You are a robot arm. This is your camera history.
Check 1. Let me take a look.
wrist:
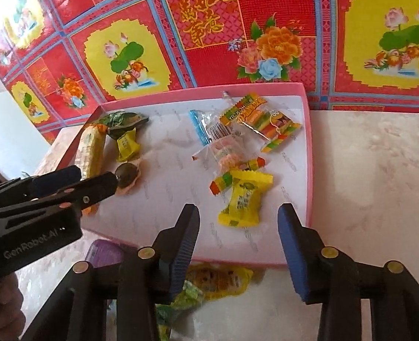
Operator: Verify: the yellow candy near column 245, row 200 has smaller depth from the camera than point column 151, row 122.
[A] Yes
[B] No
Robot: [A]
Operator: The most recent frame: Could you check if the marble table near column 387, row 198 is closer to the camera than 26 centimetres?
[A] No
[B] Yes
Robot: [B]
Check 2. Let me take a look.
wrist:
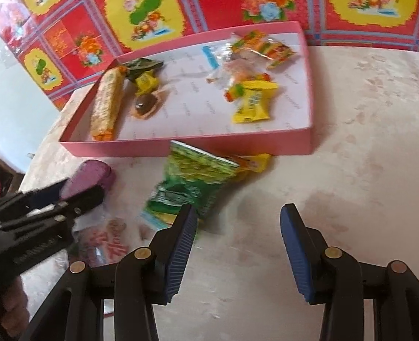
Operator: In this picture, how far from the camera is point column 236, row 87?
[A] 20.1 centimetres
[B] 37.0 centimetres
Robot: [A]
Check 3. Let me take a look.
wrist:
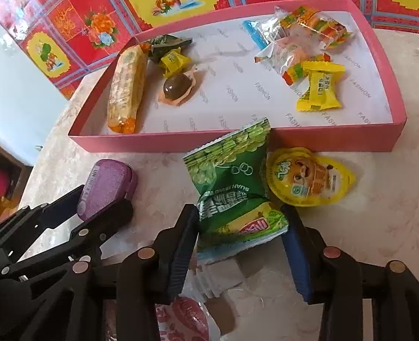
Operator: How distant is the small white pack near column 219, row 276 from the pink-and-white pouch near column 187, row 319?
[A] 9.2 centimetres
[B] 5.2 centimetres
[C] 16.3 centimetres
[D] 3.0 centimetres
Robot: [D]
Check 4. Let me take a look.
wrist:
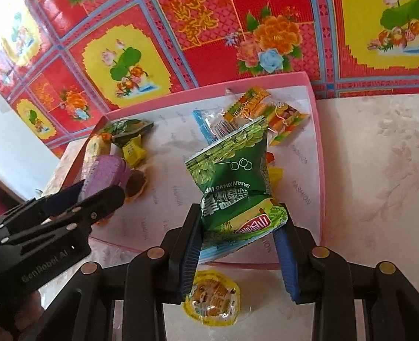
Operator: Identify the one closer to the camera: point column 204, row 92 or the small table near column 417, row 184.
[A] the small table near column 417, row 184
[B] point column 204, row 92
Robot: [A]
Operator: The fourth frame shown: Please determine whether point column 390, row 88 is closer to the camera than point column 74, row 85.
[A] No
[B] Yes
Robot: [B]
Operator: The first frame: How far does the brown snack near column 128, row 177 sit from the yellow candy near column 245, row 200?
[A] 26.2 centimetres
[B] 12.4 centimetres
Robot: [B]
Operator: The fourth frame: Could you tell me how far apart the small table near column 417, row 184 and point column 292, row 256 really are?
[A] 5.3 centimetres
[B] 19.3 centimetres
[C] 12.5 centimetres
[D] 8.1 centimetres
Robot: [C]
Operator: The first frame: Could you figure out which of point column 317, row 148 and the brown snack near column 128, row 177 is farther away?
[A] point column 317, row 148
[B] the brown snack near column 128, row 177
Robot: [B]
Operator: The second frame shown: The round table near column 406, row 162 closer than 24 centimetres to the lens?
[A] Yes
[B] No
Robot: [A]
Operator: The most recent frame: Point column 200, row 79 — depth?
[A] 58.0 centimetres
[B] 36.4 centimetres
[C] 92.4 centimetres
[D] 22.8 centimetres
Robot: [D]
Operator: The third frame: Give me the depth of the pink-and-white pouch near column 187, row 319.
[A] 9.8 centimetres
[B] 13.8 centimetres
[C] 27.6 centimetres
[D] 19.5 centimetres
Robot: [A]
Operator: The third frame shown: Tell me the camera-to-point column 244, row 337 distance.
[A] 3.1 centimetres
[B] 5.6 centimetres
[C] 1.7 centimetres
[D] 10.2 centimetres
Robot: [D]
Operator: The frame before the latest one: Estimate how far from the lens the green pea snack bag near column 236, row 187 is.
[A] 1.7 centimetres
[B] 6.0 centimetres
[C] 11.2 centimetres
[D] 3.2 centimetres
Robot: [C]
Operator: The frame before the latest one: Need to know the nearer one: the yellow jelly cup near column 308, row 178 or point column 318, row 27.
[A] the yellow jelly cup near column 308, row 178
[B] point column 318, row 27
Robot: [A]
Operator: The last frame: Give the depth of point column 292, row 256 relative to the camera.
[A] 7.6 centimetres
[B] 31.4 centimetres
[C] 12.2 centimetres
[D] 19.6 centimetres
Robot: [A]
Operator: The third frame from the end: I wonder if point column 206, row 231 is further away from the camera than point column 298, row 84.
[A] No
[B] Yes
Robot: [A]
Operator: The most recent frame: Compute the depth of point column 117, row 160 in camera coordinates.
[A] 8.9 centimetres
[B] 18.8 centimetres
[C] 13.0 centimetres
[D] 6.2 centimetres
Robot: [B]
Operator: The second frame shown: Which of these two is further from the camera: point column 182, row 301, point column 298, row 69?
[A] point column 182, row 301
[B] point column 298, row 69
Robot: [B]
